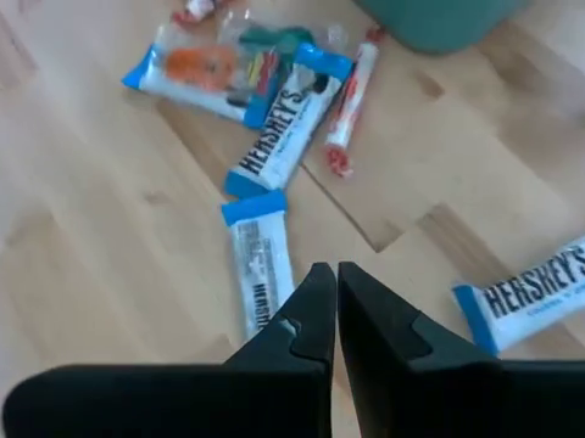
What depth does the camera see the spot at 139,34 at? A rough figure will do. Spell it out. Two hundred fifty-seven millimetres
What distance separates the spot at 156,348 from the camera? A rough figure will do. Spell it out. Two hundred eleven millimetres
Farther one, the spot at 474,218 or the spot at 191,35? The spot at 191,35
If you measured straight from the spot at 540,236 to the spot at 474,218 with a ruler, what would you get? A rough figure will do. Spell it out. Thirty-one millimetres
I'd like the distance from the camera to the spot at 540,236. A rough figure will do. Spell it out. One hundred eighty-eight millimetres
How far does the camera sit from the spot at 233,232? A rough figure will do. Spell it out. Two hundred nine millimetres
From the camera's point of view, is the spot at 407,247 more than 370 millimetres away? Nope
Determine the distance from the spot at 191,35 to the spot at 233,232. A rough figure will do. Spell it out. One hundred thirty-one millimetres
